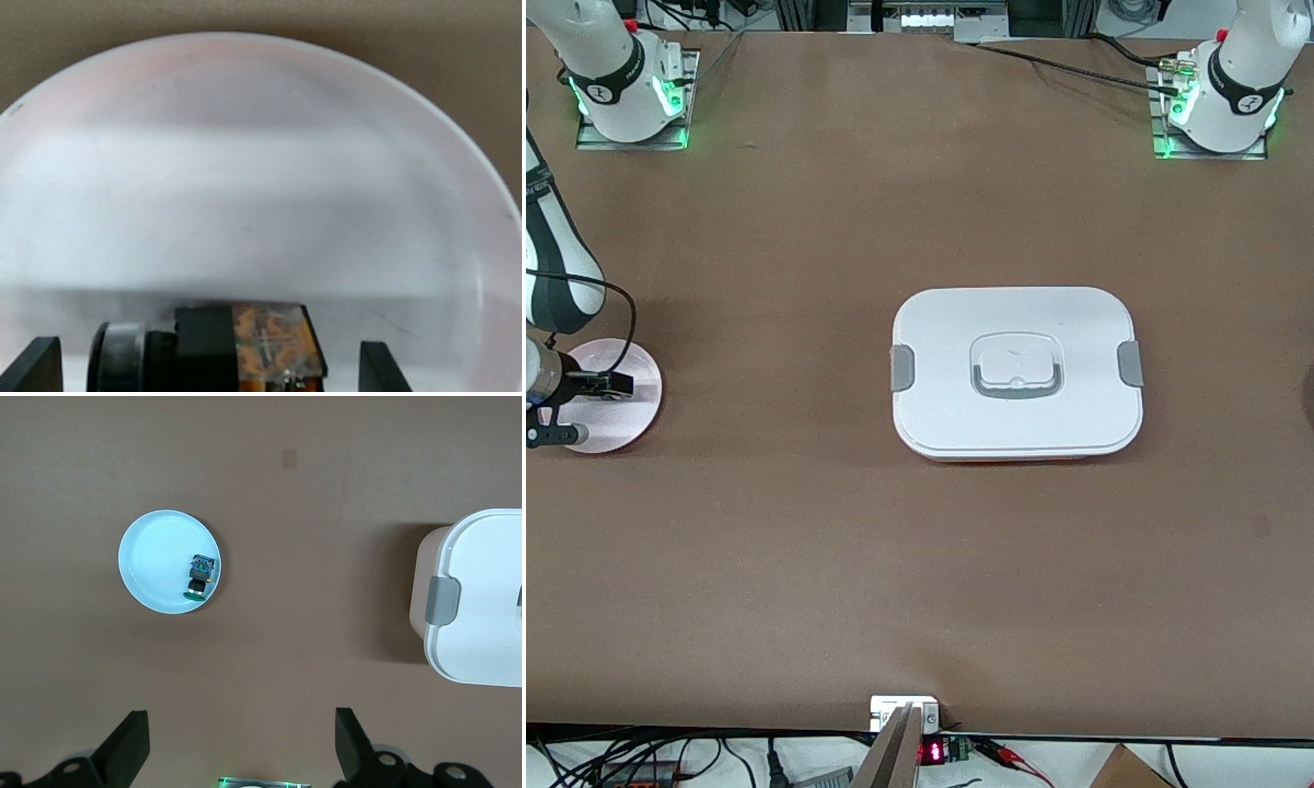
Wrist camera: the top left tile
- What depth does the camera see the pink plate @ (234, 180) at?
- 6.2 inches
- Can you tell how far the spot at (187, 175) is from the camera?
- 6.1 inches
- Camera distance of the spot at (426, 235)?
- 6.3 inches
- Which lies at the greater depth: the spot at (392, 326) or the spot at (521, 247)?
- the spot at (392, 326)
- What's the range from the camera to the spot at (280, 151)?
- 6.0 inches
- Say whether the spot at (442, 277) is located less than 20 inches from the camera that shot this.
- yep
